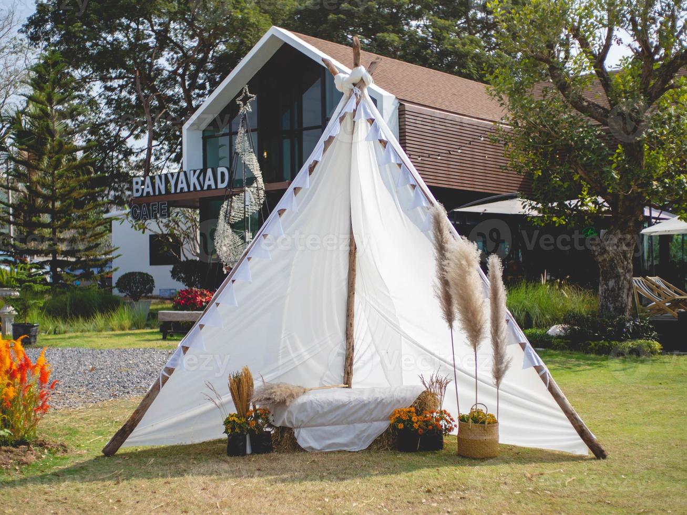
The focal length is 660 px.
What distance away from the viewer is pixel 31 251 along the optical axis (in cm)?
2003

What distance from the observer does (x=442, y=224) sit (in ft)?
16.5

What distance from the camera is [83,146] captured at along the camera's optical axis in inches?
808

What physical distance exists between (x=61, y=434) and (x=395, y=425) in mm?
3059

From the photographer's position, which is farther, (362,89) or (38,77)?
(38,77)

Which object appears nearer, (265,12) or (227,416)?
(227,416)

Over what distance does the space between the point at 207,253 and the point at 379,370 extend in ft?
51.2

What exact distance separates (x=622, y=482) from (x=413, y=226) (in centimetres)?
266

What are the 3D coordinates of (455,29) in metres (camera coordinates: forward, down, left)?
(27.14, -9.37, -4.62)

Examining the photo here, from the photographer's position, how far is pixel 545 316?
12.7 m

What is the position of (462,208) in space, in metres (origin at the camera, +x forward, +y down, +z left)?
(15.30, -1.12, -2.75)

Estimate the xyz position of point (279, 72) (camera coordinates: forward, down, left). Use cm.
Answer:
(1934, -542, 186)

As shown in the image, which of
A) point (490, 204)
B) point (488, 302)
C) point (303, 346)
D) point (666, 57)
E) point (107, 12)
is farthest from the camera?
point (107, 12)

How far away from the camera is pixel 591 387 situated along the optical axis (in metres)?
7.98

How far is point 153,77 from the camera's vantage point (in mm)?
26719

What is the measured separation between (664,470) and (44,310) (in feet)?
51.0

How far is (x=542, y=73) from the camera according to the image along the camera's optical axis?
38.1 ft

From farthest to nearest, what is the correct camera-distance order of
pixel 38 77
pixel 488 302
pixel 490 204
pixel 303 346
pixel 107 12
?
pixel 107 12
pixel 38 77
pixel 490 204
pixel 303 346
pixel 488 302

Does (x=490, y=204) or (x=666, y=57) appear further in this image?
(x=490, y=204)

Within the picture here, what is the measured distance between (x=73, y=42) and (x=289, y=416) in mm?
23618

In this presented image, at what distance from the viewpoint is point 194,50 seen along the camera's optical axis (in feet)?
84.9

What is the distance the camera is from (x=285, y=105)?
1928cm

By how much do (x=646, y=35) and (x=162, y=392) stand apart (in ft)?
31.5
